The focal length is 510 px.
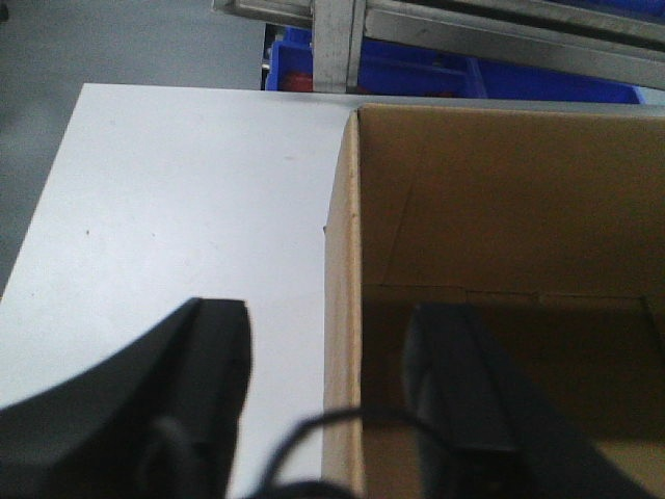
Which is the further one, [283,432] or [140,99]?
[140,99]

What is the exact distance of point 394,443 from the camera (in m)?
0.392

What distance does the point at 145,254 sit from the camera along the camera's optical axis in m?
0.550

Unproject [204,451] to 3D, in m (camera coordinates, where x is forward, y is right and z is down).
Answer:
(0.071, -0.016, 0.031)

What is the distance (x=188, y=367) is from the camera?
0.287 ft

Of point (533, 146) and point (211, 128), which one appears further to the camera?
point (211, 128)

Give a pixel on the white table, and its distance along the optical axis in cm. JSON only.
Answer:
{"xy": [177, 198], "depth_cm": 59.6}

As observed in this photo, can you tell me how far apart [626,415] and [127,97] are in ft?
2.159

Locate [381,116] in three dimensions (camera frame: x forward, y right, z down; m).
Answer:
(0.318, 0.038, -0.068)

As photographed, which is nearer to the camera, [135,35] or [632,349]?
[632,349]

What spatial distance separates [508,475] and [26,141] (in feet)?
5.827

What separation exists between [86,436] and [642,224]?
450 millimetres

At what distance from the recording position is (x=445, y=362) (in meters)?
0.089

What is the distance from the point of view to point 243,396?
4.14 inches

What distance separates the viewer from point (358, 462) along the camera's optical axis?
0.680ft

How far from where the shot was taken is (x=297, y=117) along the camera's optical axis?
0.688m

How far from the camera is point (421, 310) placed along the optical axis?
0.106m

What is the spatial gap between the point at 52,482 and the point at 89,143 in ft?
2.108
